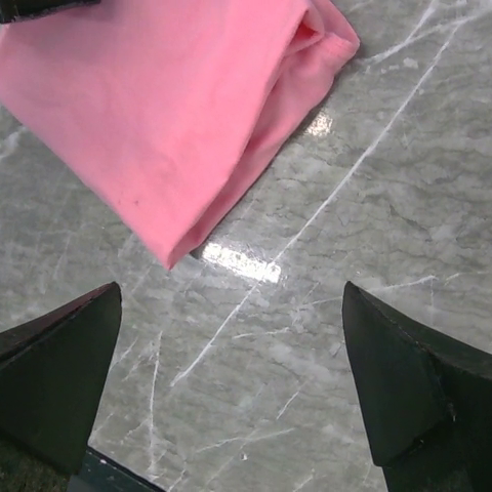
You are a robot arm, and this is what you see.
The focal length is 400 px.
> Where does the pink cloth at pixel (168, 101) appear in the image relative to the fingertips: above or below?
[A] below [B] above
B
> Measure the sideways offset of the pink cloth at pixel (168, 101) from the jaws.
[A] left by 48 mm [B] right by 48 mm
A
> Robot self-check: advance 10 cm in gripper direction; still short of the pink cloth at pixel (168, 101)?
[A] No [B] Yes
B
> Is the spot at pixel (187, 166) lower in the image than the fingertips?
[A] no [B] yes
A
